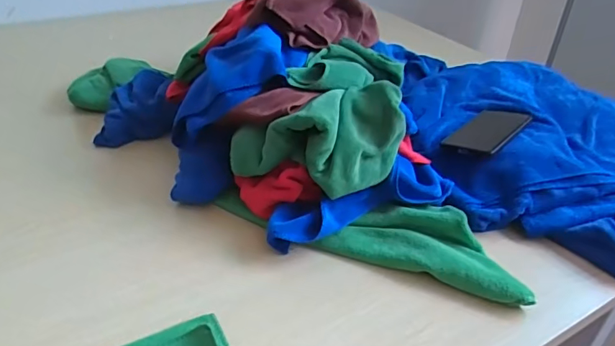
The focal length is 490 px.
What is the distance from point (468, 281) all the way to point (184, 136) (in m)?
0.386

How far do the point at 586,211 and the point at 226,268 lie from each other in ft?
1.463

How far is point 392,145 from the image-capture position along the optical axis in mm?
591

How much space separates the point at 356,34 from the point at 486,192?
13.63 inches

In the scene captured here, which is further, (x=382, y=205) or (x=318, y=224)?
(x=382, y=205)

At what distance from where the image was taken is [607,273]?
576 millimetres

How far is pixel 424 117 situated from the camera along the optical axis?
771mm

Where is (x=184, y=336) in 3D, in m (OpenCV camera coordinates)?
(-0.110, 0.147, 0.439)

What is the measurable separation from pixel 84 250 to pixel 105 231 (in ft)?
0.116

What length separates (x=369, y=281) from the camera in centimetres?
52.9

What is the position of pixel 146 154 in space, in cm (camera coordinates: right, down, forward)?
(-25.2, -2.8, 76.4)

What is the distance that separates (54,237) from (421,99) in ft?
1.891

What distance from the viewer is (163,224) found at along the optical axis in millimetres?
608

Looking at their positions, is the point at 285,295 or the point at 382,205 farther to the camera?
the point at 382,205

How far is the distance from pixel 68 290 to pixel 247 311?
190 millimetres

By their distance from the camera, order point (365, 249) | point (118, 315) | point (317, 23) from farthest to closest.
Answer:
point (317, 23) → point (365, 249) → point (118, 315)

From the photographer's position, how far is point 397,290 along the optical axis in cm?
52.2

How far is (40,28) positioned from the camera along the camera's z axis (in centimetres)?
105.3

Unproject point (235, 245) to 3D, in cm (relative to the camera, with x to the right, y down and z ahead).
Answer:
(-8.6, 8.6, 57.9)

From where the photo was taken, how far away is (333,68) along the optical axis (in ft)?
2.023

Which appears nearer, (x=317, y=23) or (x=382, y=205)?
(x=382, y=205)

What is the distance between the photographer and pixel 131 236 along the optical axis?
581 millimetres

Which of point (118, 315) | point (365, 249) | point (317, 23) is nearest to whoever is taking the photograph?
point (118, 315)
